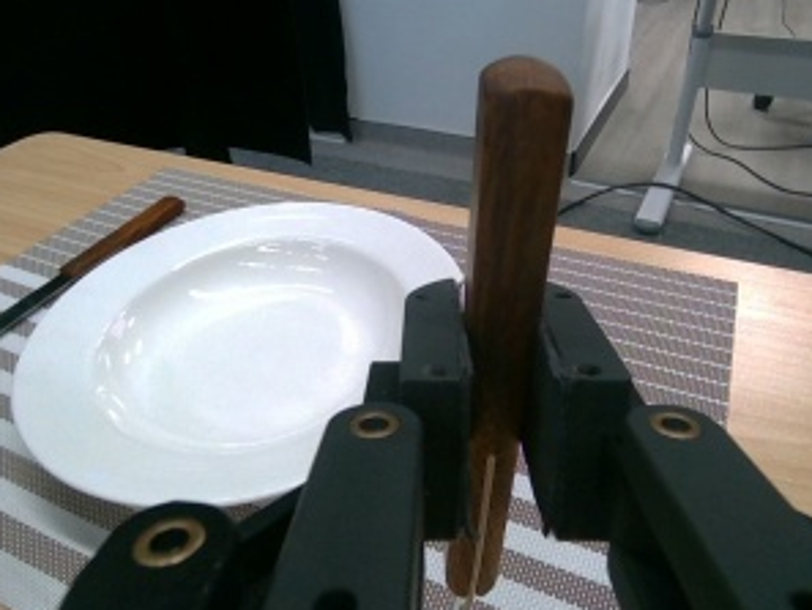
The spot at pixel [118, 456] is 31 millimetres above the table.
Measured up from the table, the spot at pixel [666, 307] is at 0 millimetres.
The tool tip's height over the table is 144 millimetres.
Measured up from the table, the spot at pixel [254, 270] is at 17 millimetres.
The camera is 220 millimetres above the table.
